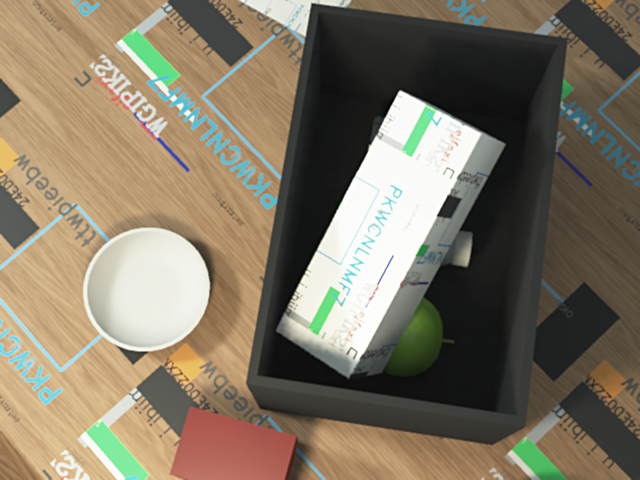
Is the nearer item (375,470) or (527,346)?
(527,346)

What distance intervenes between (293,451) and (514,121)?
0.361 m

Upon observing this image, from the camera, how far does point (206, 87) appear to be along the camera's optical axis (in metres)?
1.046

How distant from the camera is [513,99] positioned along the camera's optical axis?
985 millimetres

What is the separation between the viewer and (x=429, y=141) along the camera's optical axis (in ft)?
2.734

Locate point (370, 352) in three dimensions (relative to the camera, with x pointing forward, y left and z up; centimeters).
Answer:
(86.3, -3.8, -8.6)

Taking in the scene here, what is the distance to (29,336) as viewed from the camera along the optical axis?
0.989 metres

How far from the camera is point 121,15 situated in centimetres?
106.5

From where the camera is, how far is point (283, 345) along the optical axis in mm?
982

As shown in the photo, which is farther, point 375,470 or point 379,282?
point 375,470

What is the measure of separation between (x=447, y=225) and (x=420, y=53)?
15.4 centimetres

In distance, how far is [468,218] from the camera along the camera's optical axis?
3.311 feet

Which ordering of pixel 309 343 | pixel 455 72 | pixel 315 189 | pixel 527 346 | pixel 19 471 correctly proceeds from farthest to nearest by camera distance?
pixel 19 471
pixel 315 189
pixel 455 72
pixel 309 343
pixel 527 346

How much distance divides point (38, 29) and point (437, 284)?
442mm

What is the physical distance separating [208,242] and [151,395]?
143mm

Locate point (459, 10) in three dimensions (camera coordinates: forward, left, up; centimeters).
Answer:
(106.3, -13.1, 21.5)

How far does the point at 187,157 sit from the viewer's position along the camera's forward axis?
102.9 cm
